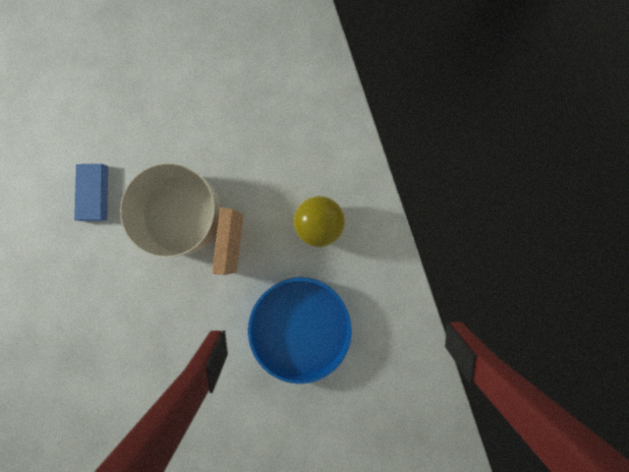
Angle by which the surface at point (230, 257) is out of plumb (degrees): 2°
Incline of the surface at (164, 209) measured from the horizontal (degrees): 0°
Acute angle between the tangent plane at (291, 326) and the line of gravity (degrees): 90°
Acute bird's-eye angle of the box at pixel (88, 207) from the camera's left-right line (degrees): 89°
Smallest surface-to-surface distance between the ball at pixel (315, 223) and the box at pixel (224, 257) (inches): 2.5 inches
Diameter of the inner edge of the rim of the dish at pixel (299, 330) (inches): 4.3 inches
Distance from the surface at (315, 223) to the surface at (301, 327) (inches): 5.1 inches
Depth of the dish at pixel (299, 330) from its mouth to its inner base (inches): 0.7 inches
